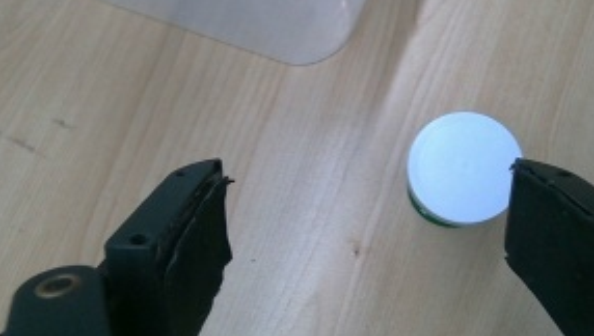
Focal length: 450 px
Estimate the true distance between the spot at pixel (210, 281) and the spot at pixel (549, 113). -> 18.3 cm
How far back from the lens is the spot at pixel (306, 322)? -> 21.3 cm
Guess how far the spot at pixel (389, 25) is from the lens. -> 22.8 cm
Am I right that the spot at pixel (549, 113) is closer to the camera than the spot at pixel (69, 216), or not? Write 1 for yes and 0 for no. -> 1
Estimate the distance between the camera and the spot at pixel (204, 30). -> 23.8 cm
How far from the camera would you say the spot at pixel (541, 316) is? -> 19.0 cm
